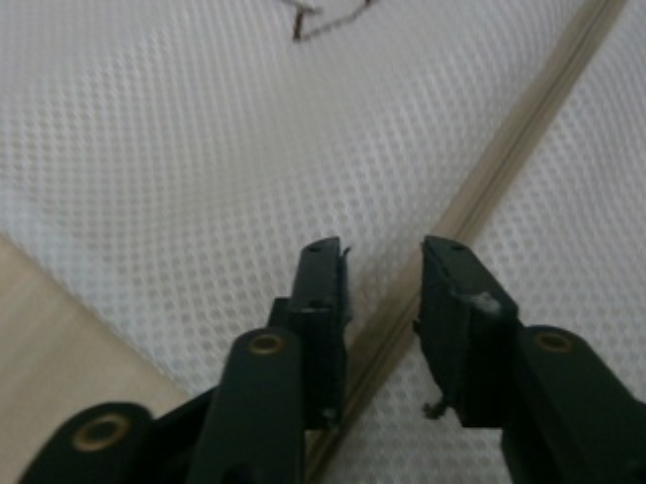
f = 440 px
- Say whether the point at (69, 138) sits closer to the lens than the point at (112, 357) does. True or false?
- false
- how far away is the point at (445, 432) from the camera in this shot
Measure in centimetres. Answer in a sentence.
- Judging by eye, the point at (445, 432) is 9.3 cm from the camera.
- Does the point at (624, 208) appear closer to the camera than the point at (410, 337) in this picture? True or false?
- false
- how far is the point at (624, 208) from the point at (69, 138) in real life
Measure in centimetres. Answer in a sentence.
- A straight line from the point at (69, 138) to the point at (624, 208) would be 18.3 cm long.
- How far off is the point at (558, 178) from the point at (112, 357)? Measure in centimetres. Answer in a sentence.
- In the real scene, the point at (112, 357) and the point at (558, 178) are separated by 13.9 cm, point to point.
- How far does the camera sit from the point at (558, 178)? Measure in centimetres. Answer in a sentence.
- Seen from the camera, the point at (558, 178) lies at a depth of 13.1 cm.
- Based on this photo, what's the distance between the point at (410, 337) and the point at (356, 281)? Measure in centimetres. Answer in a sentence.
- The real-world distance between the point at (410, 337) and the point at (356, 281) is approximately 2.1 cm.
- Looking at this photo, what's the depth of the point at (356, 281)? Measure in centimetres. Answer in a sentence.
- In this image, the depth of the point at (356, 281) is roughly 11.5 cm.
